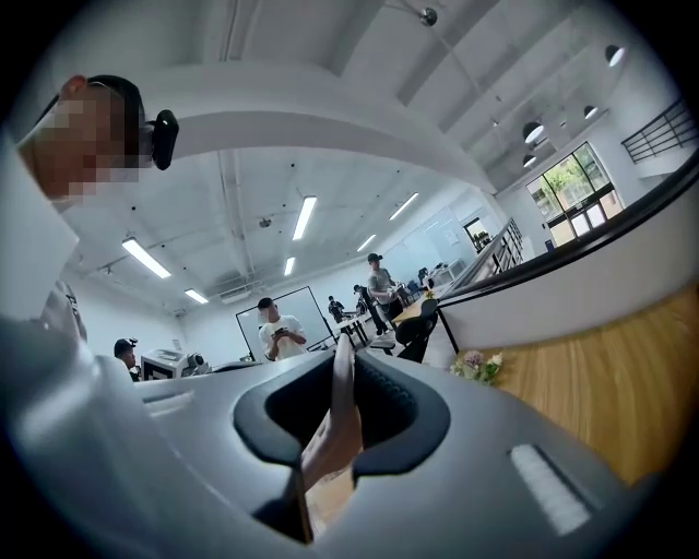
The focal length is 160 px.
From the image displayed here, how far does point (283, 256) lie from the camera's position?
17.654 feet

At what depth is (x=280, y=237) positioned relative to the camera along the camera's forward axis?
14.393 ft

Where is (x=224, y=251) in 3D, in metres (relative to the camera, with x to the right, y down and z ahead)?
(-3.028, -0.589, 3.391)

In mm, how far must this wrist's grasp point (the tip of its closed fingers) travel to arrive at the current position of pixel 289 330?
1614

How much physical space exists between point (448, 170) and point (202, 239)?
458.0 cm

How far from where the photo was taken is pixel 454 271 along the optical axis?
14.807 ft

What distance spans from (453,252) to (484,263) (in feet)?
13.888

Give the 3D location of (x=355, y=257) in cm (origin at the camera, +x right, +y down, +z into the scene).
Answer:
(22.4, -78.2, 673.4)

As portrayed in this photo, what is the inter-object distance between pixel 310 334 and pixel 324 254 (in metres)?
4.239

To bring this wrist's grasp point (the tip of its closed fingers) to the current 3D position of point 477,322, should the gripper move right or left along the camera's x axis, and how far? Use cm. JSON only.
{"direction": "right", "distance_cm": 54.5}

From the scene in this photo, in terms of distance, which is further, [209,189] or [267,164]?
[267,164]

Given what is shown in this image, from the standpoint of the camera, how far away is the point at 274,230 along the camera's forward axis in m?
3.987

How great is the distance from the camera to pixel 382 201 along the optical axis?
5.299 m

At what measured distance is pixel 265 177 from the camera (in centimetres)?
252.1

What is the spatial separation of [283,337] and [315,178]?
315.2 cm

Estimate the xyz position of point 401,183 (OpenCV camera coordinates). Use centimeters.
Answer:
(163.1, -293.3, 471.9)

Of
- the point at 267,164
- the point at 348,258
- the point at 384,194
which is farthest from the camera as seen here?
the point at 348,258

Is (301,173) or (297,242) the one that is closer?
(301,173)

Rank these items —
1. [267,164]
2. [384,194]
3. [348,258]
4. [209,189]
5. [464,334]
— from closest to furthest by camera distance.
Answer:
[464,334]
[209,189]
[267,164]
[384,194]
[348,258]

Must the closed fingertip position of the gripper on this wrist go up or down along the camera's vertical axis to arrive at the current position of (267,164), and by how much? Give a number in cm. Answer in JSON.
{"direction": "up", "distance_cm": 193.7}

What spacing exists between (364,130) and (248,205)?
293.5 centimetres

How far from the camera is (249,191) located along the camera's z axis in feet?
8.515

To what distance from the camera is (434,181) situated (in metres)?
4.717

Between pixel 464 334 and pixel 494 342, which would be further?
pixel 464 334

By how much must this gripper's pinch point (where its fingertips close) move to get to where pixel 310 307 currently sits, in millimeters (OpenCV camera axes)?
(-626, 451, 2477)

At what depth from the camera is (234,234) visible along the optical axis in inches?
120.55

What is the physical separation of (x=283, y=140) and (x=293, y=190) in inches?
108.43
